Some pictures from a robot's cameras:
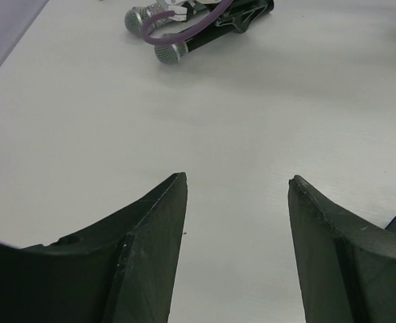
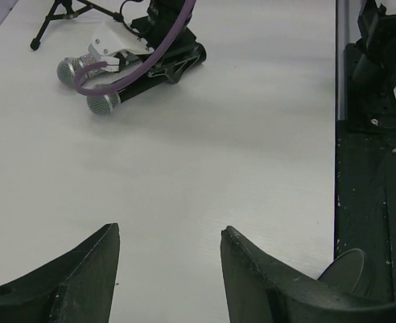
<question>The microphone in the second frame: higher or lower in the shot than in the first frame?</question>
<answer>Lower</answer>
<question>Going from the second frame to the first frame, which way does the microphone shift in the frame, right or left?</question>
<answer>Right</answer>
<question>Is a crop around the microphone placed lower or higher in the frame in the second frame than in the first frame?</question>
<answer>Lower</answer>
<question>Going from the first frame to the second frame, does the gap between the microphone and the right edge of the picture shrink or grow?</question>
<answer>Grow</answer>
